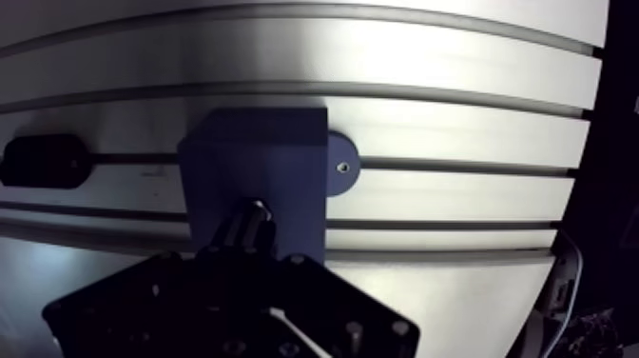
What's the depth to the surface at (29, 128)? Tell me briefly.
It's 0.238 meters away.

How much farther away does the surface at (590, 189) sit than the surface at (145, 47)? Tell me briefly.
Estimated 1.074 meters.

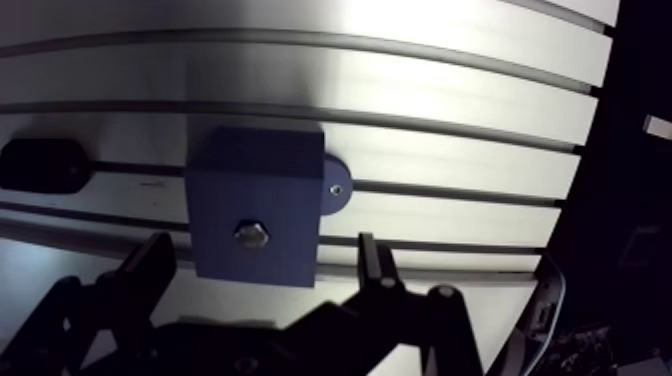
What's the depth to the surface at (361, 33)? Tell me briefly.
It's 0.221 meters away.

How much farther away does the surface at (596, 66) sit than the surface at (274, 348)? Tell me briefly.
Estimated 0.139 meters.

